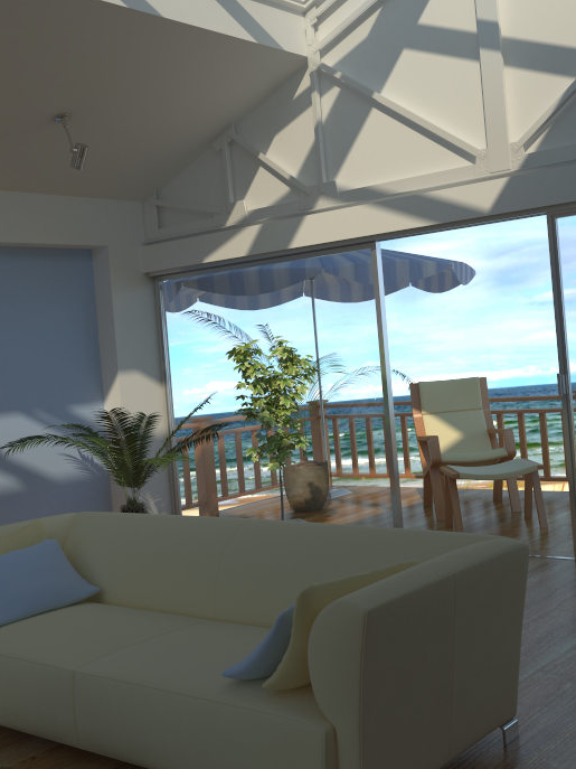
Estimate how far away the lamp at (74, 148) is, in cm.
617.3
